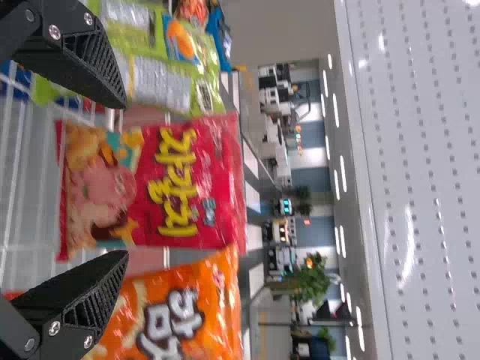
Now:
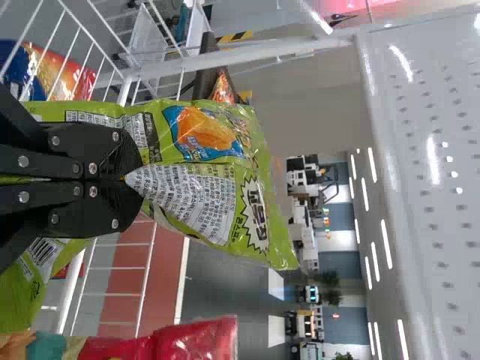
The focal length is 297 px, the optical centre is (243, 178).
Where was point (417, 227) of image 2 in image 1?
[356, 51]
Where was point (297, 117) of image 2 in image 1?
[270, 23]
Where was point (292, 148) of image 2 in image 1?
[265, 57]
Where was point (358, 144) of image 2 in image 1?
[329, 51]
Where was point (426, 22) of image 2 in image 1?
out of view
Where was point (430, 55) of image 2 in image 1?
out of view
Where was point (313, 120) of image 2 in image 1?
[285, 25]
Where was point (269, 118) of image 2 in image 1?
[242, 25]
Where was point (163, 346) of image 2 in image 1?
[194, 125]
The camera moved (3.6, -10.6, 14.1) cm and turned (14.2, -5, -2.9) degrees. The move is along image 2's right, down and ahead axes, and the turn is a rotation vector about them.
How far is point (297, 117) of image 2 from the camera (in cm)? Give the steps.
In image 1: (270, 23)
Lens distortion: small
Without the rotation = (270, 23) rotated by (-14.2, 5, 2.9) degrees = (298, 108)
Disparity in y = 108 - 117 = -9 px, too small to triangulate
Estimated depth: about 203.4 cm
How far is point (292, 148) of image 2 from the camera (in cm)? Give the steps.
In image 1: (265, 57)
Lens distortion: small
Without the rotation = (265, 57) rotated by (-14.2, 5, 2.9) degrees = (293, 137)
Disparity in y = 137 - 148 = -11 px
Pixels from centre = 137 - 178 = -41 px
Depth = (focal length * move down - pixels from centre * move ahead) / disparity = (297 * (-10.6) - (-41) * 14.1) / (-11) = (-3148.2 - (-578.1)) / (-11) = -2570.1 / (-11) = 233.6 cm
